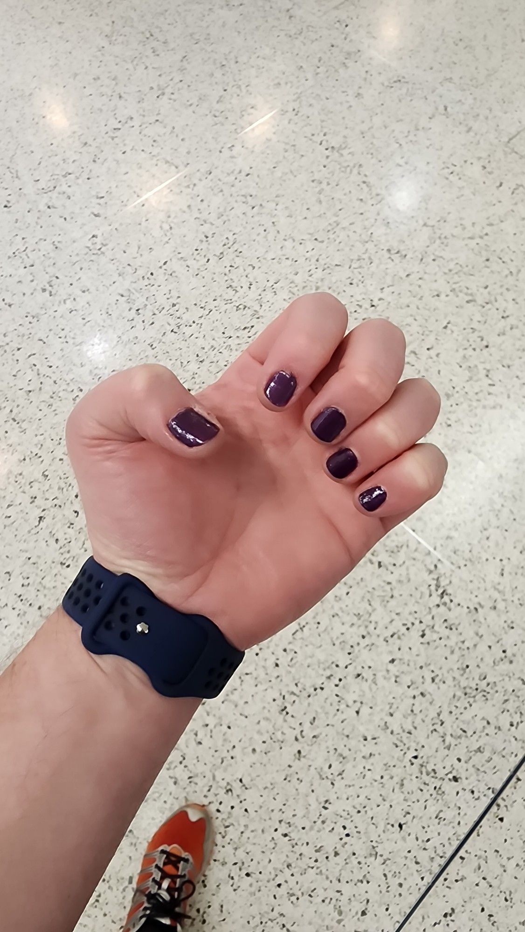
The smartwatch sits 27.8 cm from the camera.
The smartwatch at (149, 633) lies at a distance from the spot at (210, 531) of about 4.0 cm.
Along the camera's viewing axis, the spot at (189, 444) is 25.9 cm out.
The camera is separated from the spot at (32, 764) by 28.2 cm.
